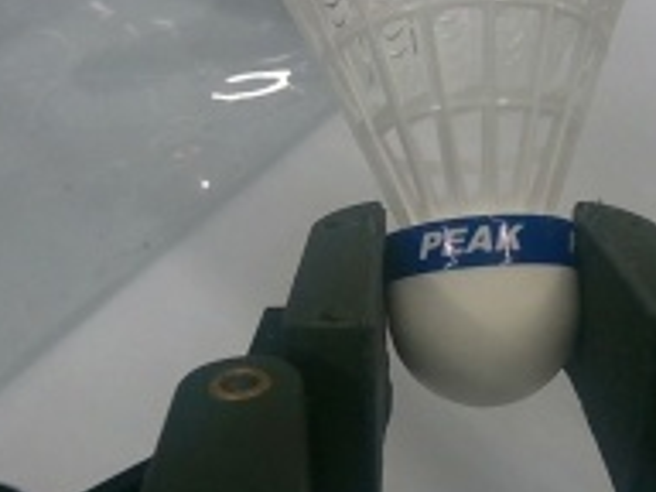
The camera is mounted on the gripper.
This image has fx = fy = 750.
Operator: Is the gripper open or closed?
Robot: Closed around an object
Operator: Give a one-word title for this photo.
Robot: Shuttlecock
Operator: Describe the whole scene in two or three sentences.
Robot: Dark gripper fingers hold a white plastic shuttlecock by its rounded base, which has a blue band printed with the word PEAK. The shuttlecock's skirt points upward and runs out of the top of the view. Behind it is a pale grey-white background, with a shiny grey area at the upper left that shows bright reflections.
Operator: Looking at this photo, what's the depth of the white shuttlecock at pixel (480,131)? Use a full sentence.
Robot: The white shuttlecock at pixel (480,131) has a depth from the camera of 10 cm.
